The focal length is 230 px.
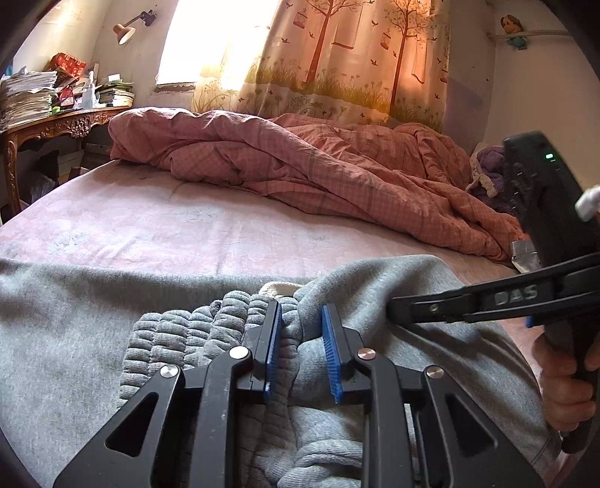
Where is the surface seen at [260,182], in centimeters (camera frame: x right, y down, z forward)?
(-7.7, -13.7, 44.8)

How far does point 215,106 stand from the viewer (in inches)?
38.91

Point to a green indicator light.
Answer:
(549, 156)

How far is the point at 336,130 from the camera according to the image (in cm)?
65.2

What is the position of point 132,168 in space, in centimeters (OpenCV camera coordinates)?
(-44.6, -22.1, 47.3)

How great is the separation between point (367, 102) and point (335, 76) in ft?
0.738

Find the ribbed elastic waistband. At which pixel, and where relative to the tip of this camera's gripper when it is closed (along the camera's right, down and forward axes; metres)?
(195, 330), offset (-0.053, 0.007, -0.025)

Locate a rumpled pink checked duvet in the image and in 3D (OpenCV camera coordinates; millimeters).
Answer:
[319,169], at (38, -148, 402)

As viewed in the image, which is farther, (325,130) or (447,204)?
(325,130)

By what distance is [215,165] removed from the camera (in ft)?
1.389

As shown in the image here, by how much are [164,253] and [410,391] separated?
259 mm

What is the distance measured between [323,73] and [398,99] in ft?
1.559

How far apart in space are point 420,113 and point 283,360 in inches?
60.24

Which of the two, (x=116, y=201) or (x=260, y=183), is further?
(x=260, y=183)

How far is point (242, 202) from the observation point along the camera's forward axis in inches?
15.77

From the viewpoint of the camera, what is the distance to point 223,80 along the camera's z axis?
0.911 metres

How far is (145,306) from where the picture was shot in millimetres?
140

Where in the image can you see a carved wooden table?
(64, 124)

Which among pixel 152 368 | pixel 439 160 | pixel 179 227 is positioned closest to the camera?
pixel 152 368

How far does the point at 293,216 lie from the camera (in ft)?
1.297

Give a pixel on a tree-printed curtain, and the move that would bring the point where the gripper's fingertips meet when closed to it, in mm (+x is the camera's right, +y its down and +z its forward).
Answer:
[356,60], offset (309, -1038, 751)

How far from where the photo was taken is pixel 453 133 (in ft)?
3.868
